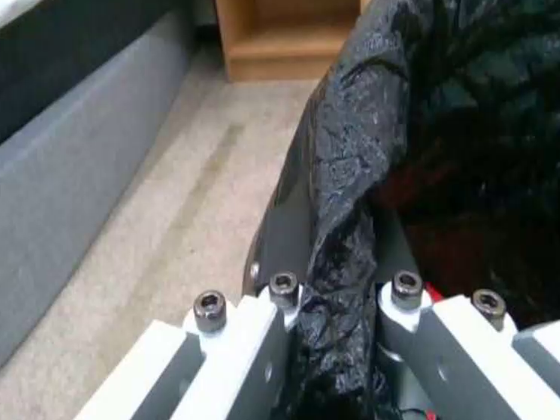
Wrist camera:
**Question:** I'm trying to figure out if the bag seen at (350, 237) or the point at (250, 70) is closer to the camera. Which?
**Answer:** The bag seen at (350, 237).

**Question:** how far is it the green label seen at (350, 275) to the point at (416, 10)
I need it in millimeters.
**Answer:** Green label not visible.

